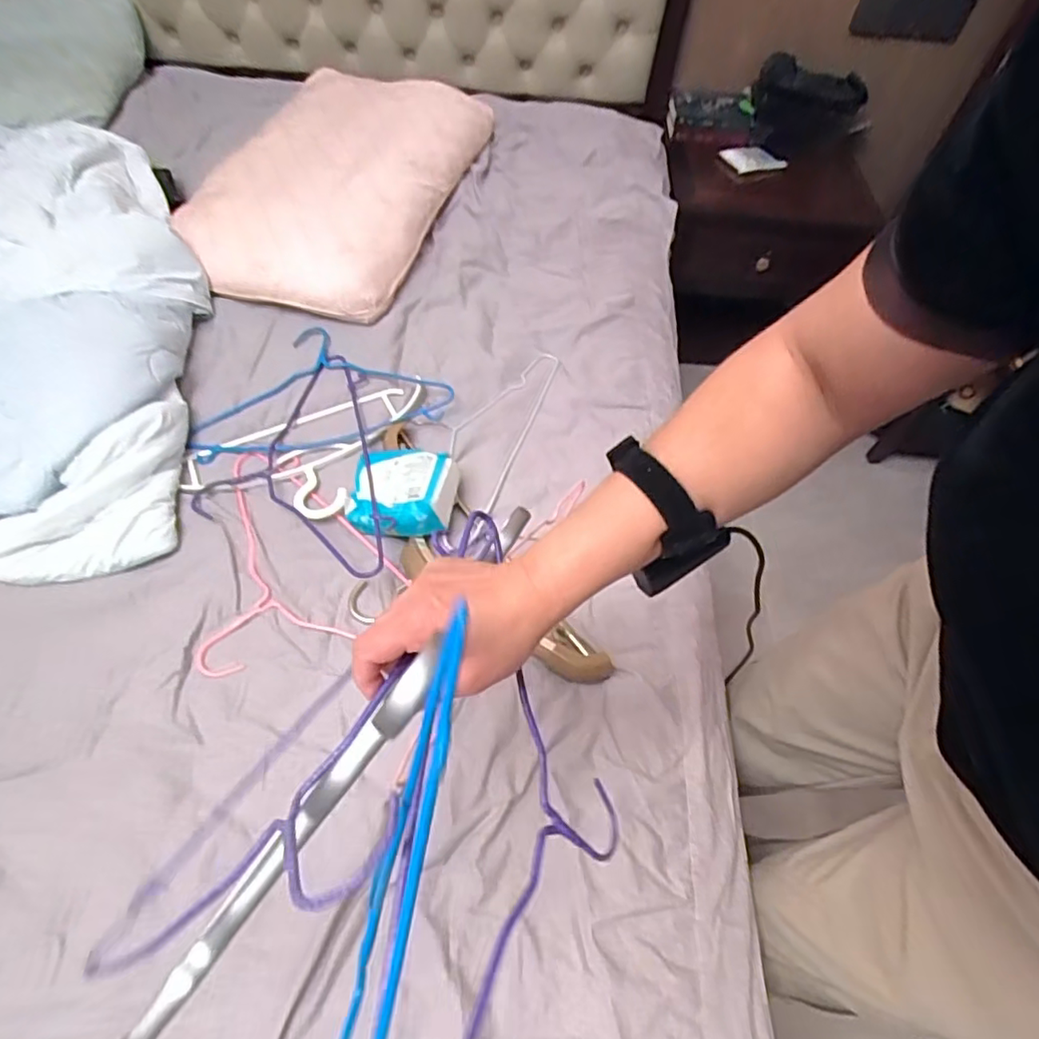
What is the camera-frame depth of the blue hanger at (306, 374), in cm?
88.3
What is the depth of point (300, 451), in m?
0.796
